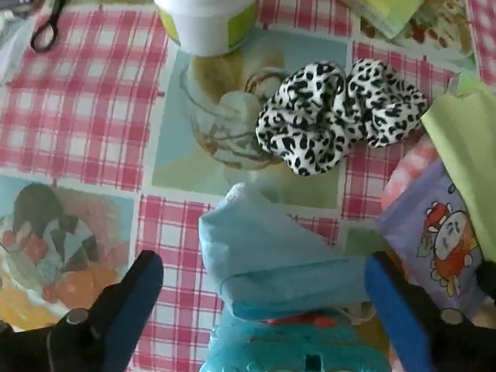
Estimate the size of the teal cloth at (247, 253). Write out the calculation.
True size ≈ 7.5 cm
Edges: (199, 222), (330, 306)
Size in the image = sqrt((330 - 199)^2 + (306 - 222)^2) = 156 px
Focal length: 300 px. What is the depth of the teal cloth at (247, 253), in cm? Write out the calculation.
Distance from the camera = focal length * true size / size in the image = 300 * 7.5 / 156 = 14.4 cm
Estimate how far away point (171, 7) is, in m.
0.120
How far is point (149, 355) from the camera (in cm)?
16.6
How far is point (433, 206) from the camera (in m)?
0.139
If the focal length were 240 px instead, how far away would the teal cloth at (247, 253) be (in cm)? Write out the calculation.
Distance from the camera = focal length * true size / size in the image = 240 * 7.5 / 156 = 11.5 cm
